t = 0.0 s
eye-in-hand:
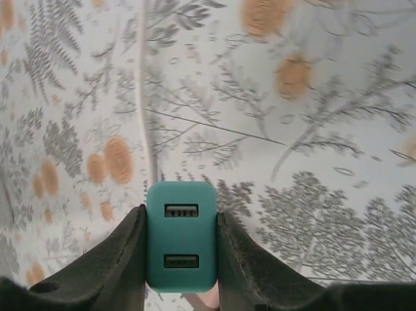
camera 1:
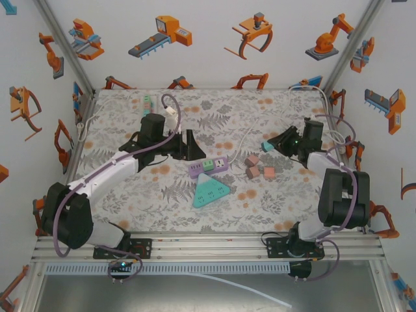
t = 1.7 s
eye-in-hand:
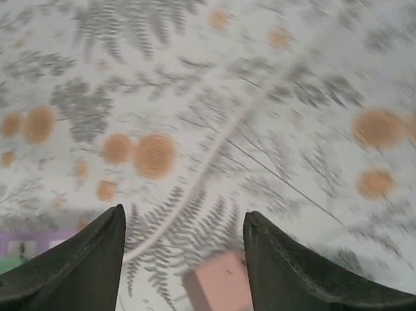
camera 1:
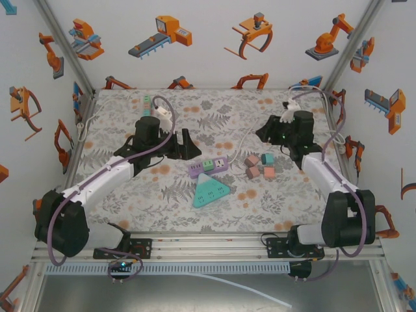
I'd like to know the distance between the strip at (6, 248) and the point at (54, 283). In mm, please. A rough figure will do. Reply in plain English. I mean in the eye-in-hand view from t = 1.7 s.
Around 310 mm, point to point.
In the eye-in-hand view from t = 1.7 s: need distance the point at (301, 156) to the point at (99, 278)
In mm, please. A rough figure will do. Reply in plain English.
Somewhere around 211 mm.
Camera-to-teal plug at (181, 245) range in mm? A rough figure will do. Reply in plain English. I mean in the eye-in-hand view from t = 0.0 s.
Roughly 133 mm.
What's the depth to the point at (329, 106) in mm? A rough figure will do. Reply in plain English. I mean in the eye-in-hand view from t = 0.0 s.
About 185 mm from the camera.
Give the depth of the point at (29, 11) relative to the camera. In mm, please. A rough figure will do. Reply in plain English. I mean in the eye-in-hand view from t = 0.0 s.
I'd estimate 388 mm.
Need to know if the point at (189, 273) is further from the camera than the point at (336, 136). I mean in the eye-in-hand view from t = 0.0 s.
no
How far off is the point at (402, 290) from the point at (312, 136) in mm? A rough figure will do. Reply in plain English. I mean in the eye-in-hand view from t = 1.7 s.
~118 mm
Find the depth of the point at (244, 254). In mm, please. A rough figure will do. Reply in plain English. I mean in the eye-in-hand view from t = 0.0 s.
The camera is 97 mm from the point at (244, 254).
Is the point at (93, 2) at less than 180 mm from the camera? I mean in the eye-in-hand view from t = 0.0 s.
no
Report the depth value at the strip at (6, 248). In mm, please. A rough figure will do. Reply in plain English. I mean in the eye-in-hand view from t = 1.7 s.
About 337 mm.
